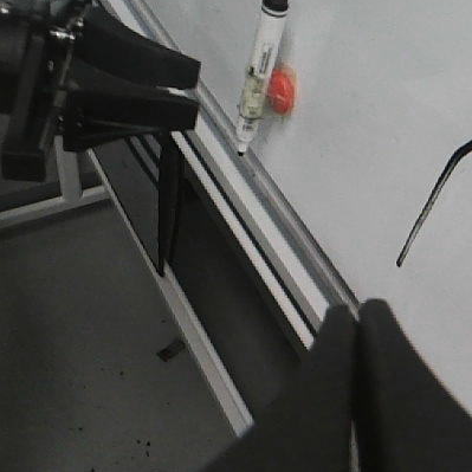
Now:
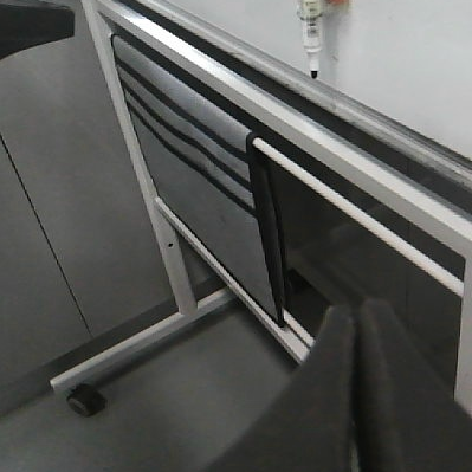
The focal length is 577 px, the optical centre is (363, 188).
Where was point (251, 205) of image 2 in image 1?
[155, 177]
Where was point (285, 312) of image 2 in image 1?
[167, 265]
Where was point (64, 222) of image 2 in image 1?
out of view
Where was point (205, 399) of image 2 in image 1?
[71, 285]
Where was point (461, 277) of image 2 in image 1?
hidden
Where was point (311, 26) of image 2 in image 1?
[248, 123]
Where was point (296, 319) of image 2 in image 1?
[174, 273]
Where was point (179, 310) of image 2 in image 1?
[62, 195]
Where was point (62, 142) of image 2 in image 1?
out of view
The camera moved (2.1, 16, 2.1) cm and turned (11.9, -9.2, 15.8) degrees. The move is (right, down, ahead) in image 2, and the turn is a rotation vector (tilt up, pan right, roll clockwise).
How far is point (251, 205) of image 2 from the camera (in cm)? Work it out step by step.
Same point in image 1: (155, 177)
Lens distortion: small
Without the rotation = (155, 177) rotated by (-11.9, 9.2, -15.8) degrees = (271, 339)
Disparity in y = 339 - 205 = 134 px
Pixels from centre = 339 - 188 = 151 px
Depth = (focal length · move down - pixels from centre · move ahead) / disparity = (577 · 16 - 151 · 2.1) / 134 = (9232 - 317.1) / 134 = 8914.9 / 134 = 66.5 cm
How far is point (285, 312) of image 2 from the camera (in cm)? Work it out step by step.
Same point in image 1: (167, 265)
Lens distortion: small
Without the rotation = (167, 265) rotated by (-11.9, 9.2, -15.8) degrees = (302, 426)
Disparity in y = 426 - 312 = 114 px
Pixels from centre = 426 - 188 = 238 px
Depth = (focal length · move down - pixels from centre · move ahead) / disparity = (577 · 16 - 238 · 2.1) / 114 = (9232 - 499.8) / 114 = 8732.2 / 114 = 76.6 cm
